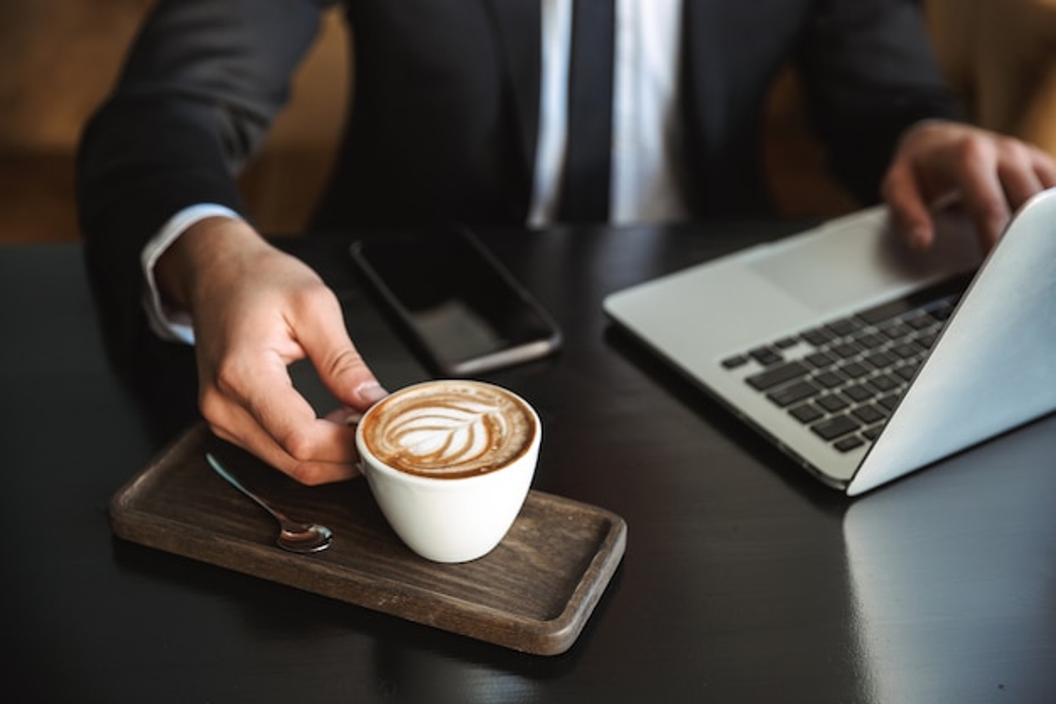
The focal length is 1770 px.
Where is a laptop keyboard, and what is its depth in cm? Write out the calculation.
Pixel: (851, 365)
Edge pixels: (771, 402), (969, 281)
Apparent size = sqrt((969 - 771)**2 + (402 - 281)**2) = 232 px
Actual size ~ 13.7 cm
Depth = focal length * actual size / apparent size = 1770 * 13.7 / 232 = 104.5 cm
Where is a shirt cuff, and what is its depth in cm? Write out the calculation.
Pixel: (149, 259)
Edge pixels: (157, 335), (188, 208)
Apparent size = sqrt((188 - 157)**2 + (335 - 208)**2) = 131 px
Actual size ~ 8.0 cm
Depth = focal length * actual size / apparent size = 1770 * 8.0 / 131 = 108.1 cm
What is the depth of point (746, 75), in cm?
150.4
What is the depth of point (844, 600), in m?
0.886
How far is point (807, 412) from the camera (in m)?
1.000
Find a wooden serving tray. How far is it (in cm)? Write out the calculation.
Pixel: (373, 552)
Edge pixels: (115, 497), (601, 593)
Apparent size = sqrt((601 - 115)**2 + (593 - 497)**2) = 495 px
Actual size ~ 24.8 cm
Depth = focal length * actual size / apparent size = 1770 * 24.8 / 495 = 88.7 cm
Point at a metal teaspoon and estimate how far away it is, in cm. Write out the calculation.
Pixel: (287, 525)
Edge pixels: (206, 458), (324, 549)
Apparent size = sqrt((324 - 206)**2 + (549 - 458)**2) = 149 px
Actual size ~ 7.5 cm
Depth = focal length * actual size / apparent size = 1770 * 7.5 / 149 = 89.1 cm
